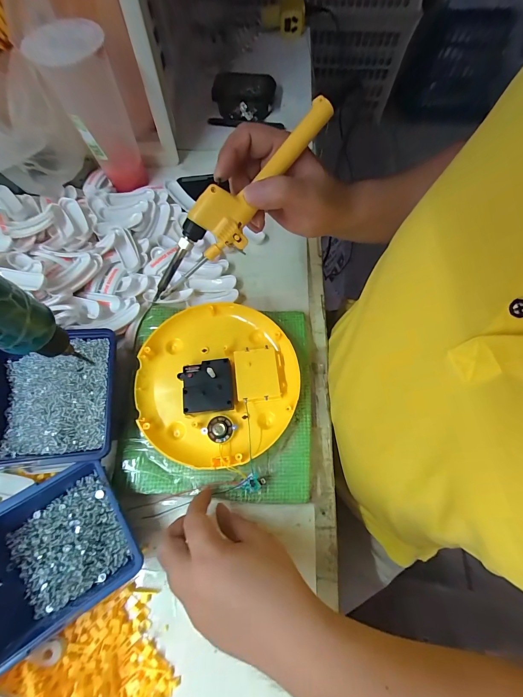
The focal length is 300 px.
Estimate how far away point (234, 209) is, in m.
0.234
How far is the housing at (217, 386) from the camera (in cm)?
35.1
